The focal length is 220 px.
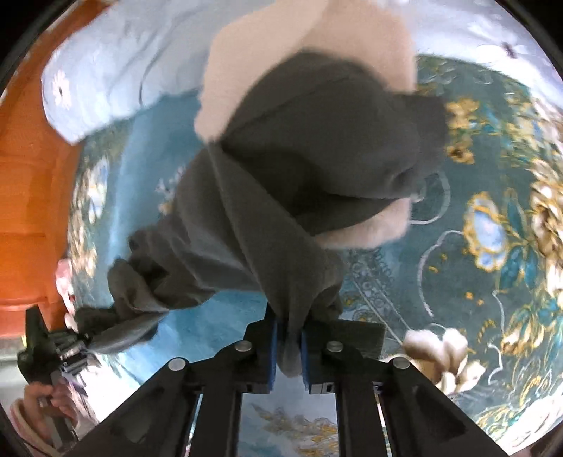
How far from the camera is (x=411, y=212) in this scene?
19.9cm

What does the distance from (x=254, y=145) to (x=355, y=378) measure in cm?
13.2

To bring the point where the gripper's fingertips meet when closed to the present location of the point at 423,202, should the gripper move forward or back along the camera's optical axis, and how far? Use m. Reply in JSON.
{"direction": "forward", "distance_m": 0.066}

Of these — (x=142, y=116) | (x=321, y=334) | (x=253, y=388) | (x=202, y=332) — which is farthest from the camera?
(x=142, y=116)

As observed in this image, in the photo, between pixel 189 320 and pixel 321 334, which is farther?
pixel 189 320

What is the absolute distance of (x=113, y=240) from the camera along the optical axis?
362 millimetres

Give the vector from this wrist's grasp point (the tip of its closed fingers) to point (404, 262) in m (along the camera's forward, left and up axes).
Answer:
(0.072, -0.117, 0.017)

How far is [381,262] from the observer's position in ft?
0.682

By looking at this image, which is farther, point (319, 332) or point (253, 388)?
point (319, 332)

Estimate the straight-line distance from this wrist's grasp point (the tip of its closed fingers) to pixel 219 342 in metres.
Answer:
0.192

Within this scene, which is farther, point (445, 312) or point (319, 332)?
point (445, 312)

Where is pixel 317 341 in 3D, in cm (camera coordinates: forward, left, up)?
(8.1, -1.2, -4.0)

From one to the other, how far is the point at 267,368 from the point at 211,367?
2.0cm

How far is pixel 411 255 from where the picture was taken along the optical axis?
199 mm

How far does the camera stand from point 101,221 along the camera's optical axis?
0.389m

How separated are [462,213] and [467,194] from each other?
0.024 meters

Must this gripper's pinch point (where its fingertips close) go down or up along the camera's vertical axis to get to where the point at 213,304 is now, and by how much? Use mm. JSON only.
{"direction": "down", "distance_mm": 44}

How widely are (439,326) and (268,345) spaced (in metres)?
0.206

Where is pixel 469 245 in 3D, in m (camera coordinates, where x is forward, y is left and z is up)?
(0.177, -0.197, -0.002)

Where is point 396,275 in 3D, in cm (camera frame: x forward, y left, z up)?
(20.3, -11.0, -3.2)

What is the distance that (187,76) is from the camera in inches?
12.76

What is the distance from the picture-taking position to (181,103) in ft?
1.056

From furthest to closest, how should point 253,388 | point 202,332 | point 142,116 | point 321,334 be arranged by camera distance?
point 142,116 → point 202,332 → point 321,334 → point 253,388

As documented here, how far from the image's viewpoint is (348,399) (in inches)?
1.98

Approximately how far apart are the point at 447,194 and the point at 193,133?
372mm

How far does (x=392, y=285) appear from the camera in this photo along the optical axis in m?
0.204

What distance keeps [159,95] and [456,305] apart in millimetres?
659
